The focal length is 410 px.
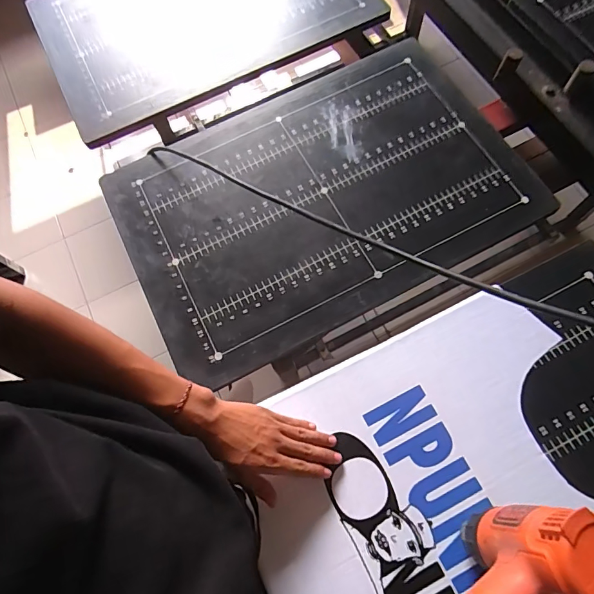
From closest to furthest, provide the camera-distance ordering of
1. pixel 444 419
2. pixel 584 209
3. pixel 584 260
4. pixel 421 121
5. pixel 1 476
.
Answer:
pixel 1 476 < pixel 444 419 < pixel 584 260 < pixel 421 121 < pixel 584 209

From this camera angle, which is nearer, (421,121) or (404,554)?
(404,554)

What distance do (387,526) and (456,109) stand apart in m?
0.629

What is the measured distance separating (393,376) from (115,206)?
1.643 ft

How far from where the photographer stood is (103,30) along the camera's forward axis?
1094 mm

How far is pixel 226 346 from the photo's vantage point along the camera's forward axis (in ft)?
1.860

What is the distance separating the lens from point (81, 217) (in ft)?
5.832

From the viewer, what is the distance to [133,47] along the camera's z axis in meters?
1.200

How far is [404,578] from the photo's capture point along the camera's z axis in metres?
0.464

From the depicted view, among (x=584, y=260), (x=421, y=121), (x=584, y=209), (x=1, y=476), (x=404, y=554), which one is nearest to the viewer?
(x=1, y=476)

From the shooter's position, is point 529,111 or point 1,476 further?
point 529,111

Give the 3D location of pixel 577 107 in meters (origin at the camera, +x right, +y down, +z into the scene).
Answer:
(0.453, -0.306, 0.664)

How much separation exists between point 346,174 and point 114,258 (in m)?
1.508

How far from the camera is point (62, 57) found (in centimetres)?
76.0

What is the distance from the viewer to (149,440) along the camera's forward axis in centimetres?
35.4

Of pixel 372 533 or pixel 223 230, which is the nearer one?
pixel 372 533

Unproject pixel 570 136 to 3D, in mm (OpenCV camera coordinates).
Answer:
(455, -268, 685)

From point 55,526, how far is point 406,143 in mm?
653

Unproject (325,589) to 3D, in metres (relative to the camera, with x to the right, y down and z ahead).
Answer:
(0.032, 0.332, 0.466)

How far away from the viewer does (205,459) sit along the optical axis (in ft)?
1.267

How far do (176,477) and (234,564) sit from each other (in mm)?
83

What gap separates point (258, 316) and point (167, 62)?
3.821 ft

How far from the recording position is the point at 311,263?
60.1 centimetres
